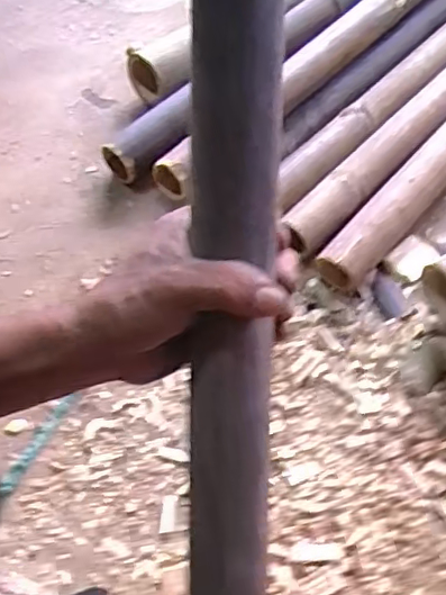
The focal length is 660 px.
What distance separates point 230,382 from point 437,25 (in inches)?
31.47

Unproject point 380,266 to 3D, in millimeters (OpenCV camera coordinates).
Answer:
(188, -38, 787)

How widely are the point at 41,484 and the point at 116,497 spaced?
0.240 feet

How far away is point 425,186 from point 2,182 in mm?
523

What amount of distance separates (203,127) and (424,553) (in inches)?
17.87

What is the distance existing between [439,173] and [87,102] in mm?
484

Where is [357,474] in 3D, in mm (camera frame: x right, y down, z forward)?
(131, 171, 646)

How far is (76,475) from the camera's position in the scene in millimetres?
637

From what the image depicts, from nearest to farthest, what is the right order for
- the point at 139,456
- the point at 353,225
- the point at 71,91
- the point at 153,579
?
1. the point at 153,579
2. the point at 139,456
3. the point at 353,225
4. the point at 71,91

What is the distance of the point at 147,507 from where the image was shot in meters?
0.623

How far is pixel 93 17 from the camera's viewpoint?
1007 mm

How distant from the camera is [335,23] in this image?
868mm

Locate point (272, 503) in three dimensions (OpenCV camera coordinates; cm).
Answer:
(4.7, 19.6, 63.2)

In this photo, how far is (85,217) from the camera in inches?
31.59

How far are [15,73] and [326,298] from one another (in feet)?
1.872

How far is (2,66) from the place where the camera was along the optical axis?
952mm

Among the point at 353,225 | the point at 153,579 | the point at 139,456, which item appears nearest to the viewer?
the point at 153,579

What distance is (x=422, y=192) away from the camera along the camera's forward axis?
30.53 inches

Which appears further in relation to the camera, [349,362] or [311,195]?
[311,195]

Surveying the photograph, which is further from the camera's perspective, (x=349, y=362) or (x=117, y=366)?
(x=349, y=362)

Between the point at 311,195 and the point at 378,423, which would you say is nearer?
the point at 378,423

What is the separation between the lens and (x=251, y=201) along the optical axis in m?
0.380

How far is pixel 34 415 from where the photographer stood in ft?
2.191
